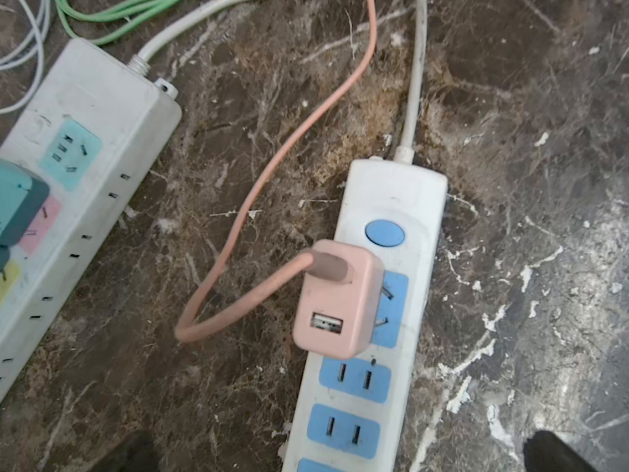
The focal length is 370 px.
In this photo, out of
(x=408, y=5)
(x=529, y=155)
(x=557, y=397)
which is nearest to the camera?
(x=557, y=397)

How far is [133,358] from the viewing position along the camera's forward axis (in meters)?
0.239

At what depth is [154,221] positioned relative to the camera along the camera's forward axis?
0.824ft

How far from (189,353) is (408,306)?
13.6cm

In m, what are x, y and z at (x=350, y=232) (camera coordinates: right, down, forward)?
(0.019, -0.001, 0.188)

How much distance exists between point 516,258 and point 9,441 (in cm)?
32.7

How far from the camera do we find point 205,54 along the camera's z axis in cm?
26.3

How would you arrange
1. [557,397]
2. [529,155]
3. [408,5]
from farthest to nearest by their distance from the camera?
[408,5] → [529,155] → [557,397]

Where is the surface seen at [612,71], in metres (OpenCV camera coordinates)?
(0.167, -0.086, 0.196)

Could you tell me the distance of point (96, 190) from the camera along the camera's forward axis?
23.1 centimetres

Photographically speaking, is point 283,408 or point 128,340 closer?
point 283,408

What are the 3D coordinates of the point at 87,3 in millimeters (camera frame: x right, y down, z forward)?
(-169, -164, 296)

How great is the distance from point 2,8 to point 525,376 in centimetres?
44.7

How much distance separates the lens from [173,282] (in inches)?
9.47

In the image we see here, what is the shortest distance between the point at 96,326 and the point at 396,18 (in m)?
0.264

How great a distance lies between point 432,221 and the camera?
17.9 centimetres

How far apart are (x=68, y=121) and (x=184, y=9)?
0.355ft

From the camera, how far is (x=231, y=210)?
0.784 feet

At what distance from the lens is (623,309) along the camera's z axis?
17.7 cm

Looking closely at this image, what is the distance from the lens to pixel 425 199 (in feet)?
0.595

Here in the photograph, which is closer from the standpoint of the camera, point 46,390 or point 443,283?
point 443,283

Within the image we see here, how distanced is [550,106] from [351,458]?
205 mm

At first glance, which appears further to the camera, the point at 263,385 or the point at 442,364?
the point at 263,385
